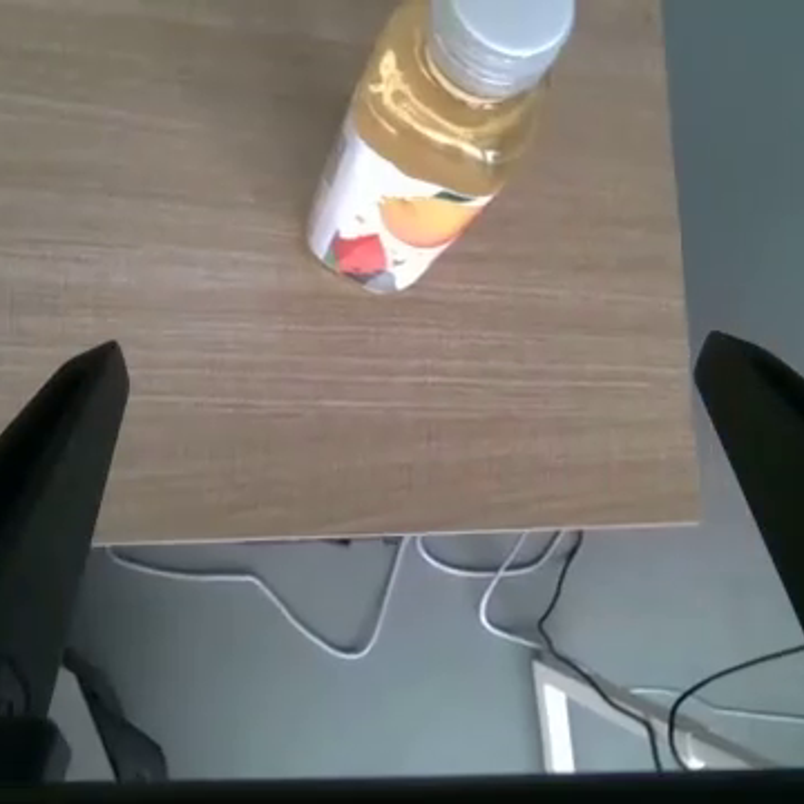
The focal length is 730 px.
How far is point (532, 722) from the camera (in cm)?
120.8
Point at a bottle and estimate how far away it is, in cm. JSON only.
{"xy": [450, 92], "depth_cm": 22.4}
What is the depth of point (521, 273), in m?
0.40
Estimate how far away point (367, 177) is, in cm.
26.5
